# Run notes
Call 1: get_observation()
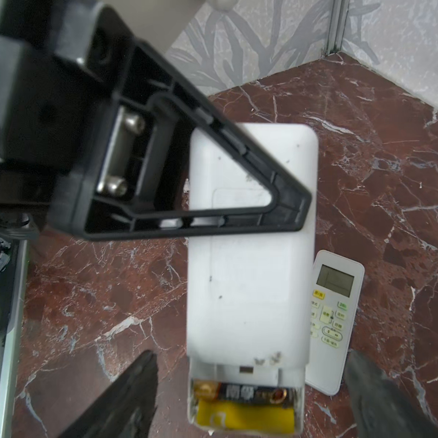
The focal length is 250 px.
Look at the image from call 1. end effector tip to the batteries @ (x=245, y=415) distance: 2.5 centimeters
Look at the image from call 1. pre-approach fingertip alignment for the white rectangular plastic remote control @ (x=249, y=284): Right 0.1 centimeters; up 2.1 centimeters
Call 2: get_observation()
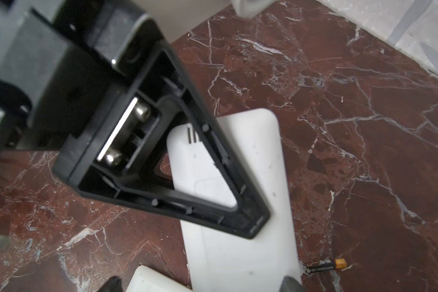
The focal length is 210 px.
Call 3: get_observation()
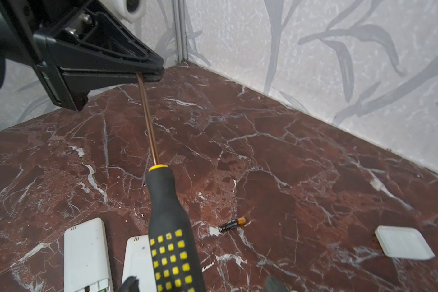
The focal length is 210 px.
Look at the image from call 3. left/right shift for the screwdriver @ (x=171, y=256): Left 1.2 centimeters
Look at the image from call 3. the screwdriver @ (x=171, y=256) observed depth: 10.2 centimeters
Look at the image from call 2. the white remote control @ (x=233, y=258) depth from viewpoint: 9.7 centimeters
